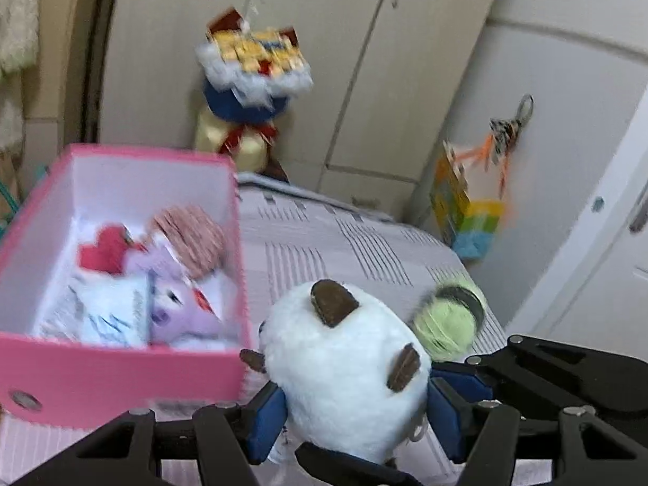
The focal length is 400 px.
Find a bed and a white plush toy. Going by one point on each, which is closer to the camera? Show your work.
Bed: pixel (351, 254), depth ~ 55.8 cm
White plush toy: pixel (345, 370), depth ~ 13.6 cm
Compare the depths: 13.6 < 55.8
Answer: white plush toy
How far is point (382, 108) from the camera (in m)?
1.119
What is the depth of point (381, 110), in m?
1.125
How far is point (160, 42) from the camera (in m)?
0.777
